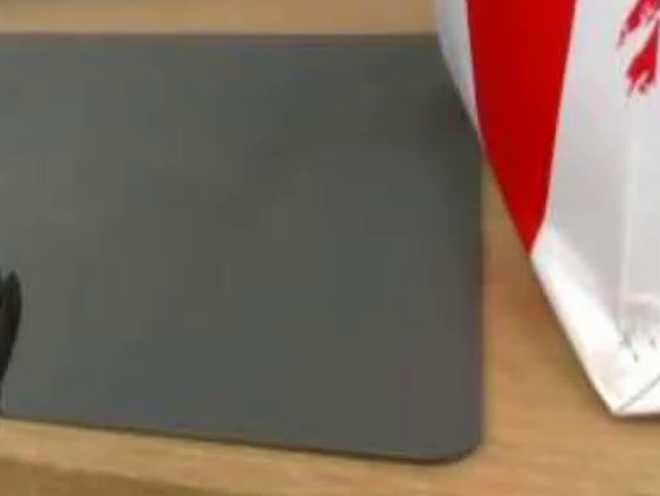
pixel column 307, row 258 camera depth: 11.1 inches
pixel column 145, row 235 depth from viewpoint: 11.8 inches
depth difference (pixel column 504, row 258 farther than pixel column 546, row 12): 2.9 inches
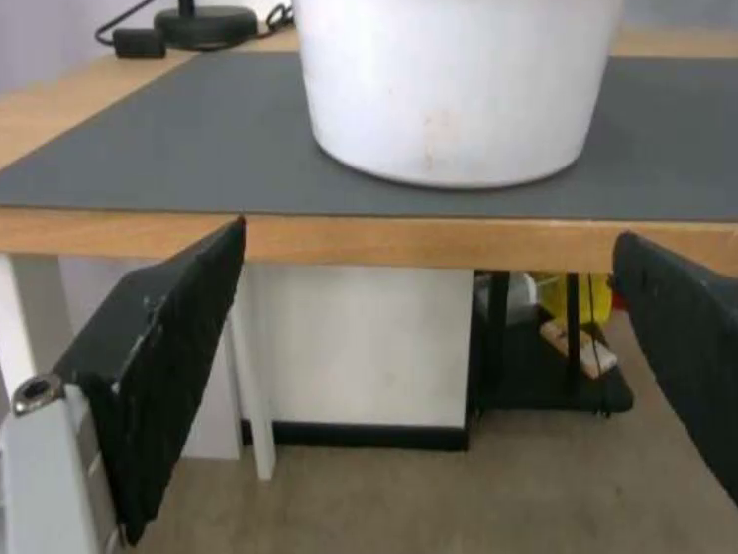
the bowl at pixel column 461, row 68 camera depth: 9.8 inches
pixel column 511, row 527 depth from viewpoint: 42.4 inches
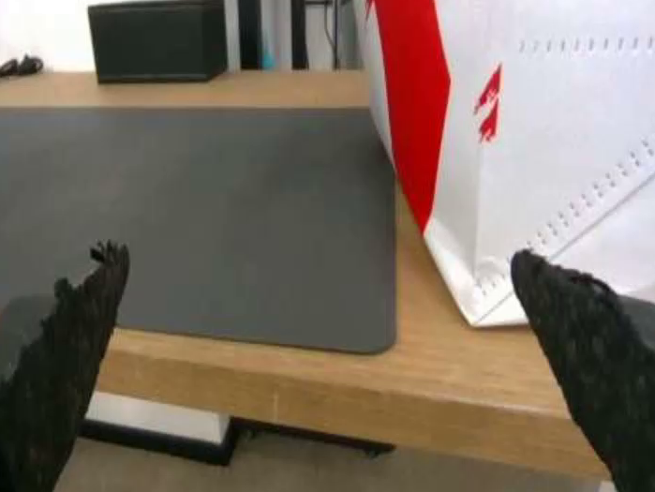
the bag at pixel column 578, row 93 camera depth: 7.4 inches
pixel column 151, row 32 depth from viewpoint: 28.2 inches
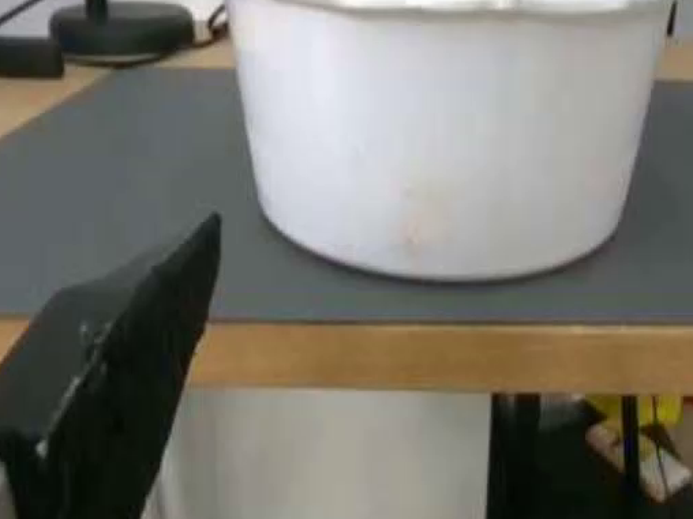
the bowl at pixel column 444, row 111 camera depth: 10.2 inches
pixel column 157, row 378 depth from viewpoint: 4.3 inches
